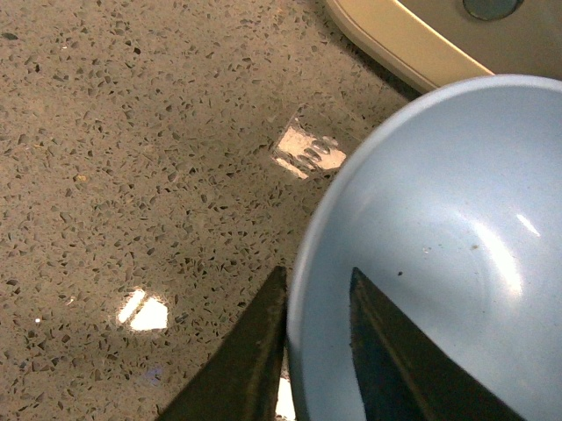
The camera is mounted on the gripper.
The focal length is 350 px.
1. Estimate depth: the spot at (299, 278). Give it in inches. Answer in a sentence.
It's about 3.0 inches away.
2. 7 inches: is the spot at (250, 39) farther than that from the camera? True or false?
false
3. Any idea how far the spot at (250, 39) is from the spot at (271, 317)? Give it in inches. Answer in a sentence.
My estimate is 4.5 inches.
4. How far away from the viewer does the spot at (153, 288) sit? Give it in inches. Tell me briefly.
About 4.9 inches.
5. Estimate the true distance between the spot at (153, 288) and the spot at (209, 215). Give it in inches. Tell me briefly.
1.3 inches or so.
6. Give the depth of the spot at (209, 215) relative to the camera. Give it in inches. Tell me briefly.
Depth: 5.2 inches.
7. How do the spot at (271, 317) and the spot at (323, 124) compare, which is closer to the camera? Tell me briefly.
The spot at (271, 317), by the look of it.
